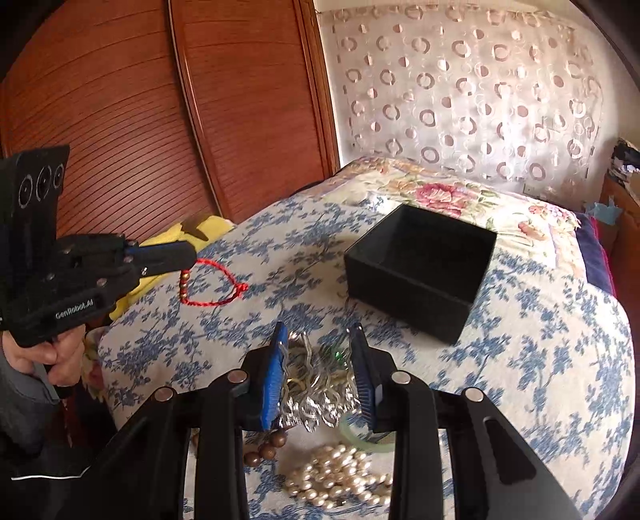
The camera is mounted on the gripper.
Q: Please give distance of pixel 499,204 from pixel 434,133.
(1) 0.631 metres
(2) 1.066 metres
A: 2
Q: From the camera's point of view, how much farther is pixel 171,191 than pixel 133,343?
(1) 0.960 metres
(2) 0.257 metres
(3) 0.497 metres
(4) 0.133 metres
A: 3
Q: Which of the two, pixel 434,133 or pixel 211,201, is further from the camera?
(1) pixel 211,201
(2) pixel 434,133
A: 2
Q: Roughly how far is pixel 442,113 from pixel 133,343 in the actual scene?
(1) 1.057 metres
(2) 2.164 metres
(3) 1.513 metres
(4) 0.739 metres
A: 2
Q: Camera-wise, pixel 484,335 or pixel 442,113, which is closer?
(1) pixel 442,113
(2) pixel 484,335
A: 2
